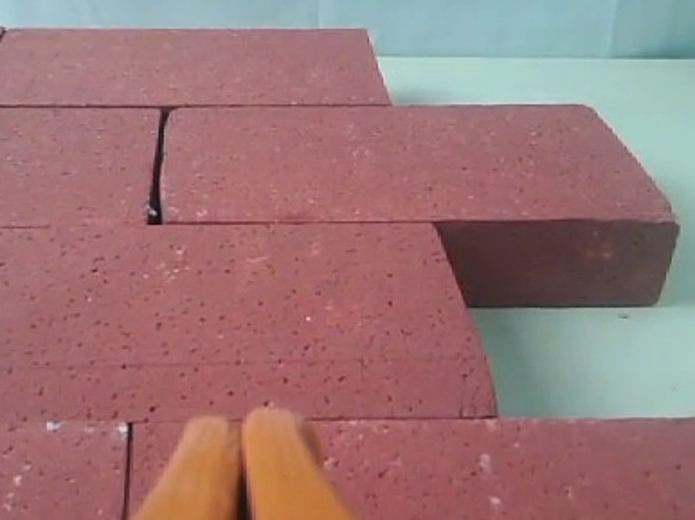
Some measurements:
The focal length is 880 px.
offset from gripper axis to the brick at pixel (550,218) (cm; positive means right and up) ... +14, -5
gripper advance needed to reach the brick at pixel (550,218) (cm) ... 27
